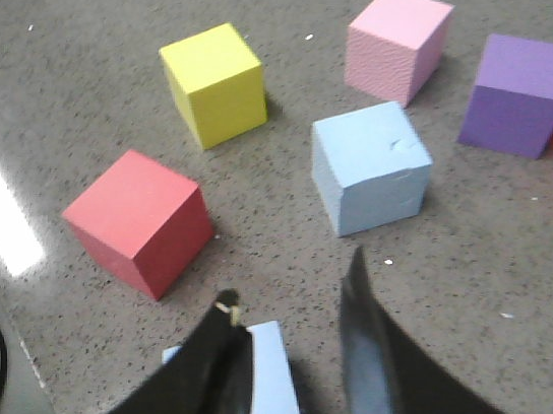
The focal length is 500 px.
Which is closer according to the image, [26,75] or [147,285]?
[147,285]

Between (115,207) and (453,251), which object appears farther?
(453,251)

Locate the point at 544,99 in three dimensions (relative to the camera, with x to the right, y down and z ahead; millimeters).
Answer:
(180, -72, 335)

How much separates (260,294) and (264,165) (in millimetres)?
110

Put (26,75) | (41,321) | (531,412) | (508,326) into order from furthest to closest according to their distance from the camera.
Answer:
(26,75)
(41,321)
(508,326)
(531,412)

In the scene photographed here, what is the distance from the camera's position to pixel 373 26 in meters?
0.390

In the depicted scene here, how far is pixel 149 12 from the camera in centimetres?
52.9

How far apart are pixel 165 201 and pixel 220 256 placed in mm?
65

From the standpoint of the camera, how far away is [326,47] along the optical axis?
475 millimetres

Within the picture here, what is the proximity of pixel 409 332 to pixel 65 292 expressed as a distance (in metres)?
0.227

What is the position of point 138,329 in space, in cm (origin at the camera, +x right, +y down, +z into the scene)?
(-8.8, 7.8, 32.5)

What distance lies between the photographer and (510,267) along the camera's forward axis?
13.04 inches

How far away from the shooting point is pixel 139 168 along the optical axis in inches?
12.70

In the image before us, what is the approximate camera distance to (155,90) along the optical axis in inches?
17.96

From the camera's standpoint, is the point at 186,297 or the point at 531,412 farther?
the point at 186,297

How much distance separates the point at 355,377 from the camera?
9.6cm

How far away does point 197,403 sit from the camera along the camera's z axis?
2.84 inches

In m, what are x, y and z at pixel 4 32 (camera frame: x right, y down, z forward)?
(-0.284, -0.182, 0.524)

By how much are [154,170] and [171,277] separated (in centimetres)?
7.2

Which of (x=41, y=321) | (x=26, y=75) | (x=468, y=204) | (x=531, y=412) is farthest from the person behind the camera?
(x=26, y=75)

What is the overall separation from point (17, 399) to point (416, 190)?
3.940 ft

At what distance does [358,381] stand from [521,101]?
31.1 centimetres

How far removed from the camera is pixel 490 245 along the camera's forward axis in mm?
342
